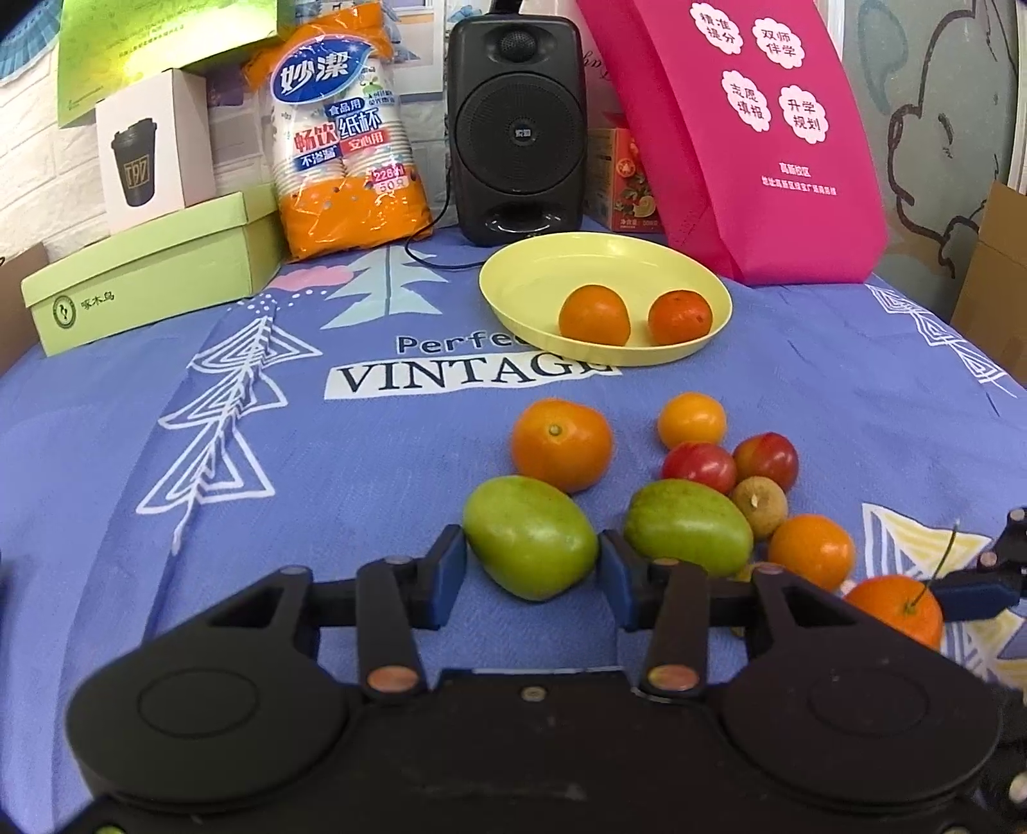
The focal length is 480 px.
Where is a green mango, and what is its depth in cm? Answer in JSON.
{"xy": [530, 537], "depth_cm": 13.6}
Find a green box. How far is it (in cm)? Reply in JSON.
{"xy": [148, 276], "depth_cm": 30.7}
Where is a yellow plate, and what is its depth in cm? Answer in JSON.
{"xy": [527, 280], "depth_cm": 36.4}
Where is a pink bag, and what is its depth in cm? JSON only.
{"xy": [745, 135], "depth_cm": 35.4}
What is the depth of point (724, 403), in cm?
25.6
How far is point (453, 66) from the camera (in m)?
0.33
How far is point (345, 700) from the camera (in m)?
0.05
